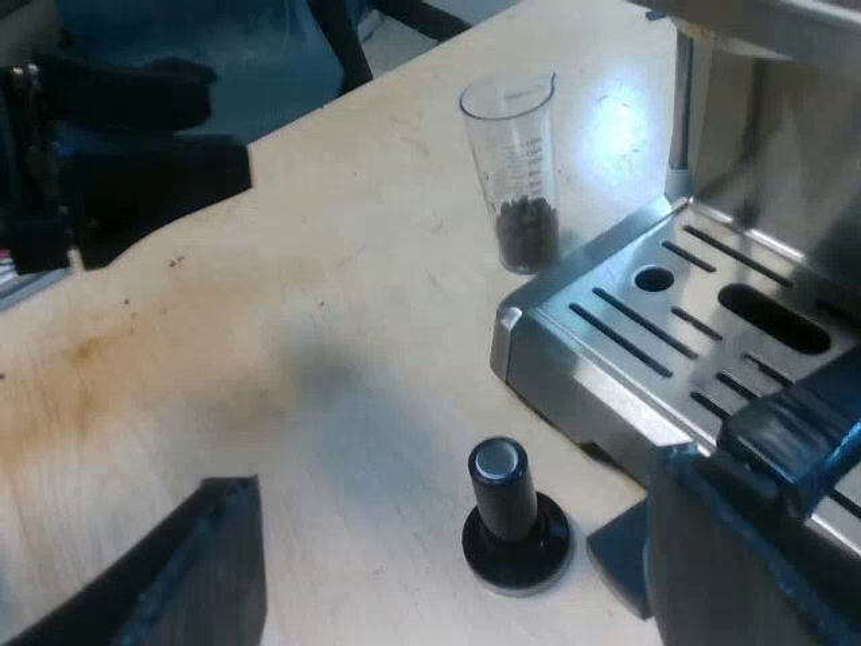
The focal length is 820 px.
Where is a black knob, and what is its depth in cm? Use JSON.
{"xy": [515, 532], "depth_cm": 35.8}
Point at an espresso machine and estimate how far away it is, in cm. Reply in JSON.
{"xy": [686, 346], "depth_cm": 37.7}
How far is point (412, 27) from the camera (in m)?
2.451
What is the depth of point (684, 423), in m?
0.348
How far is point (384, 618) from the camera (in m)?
0.374
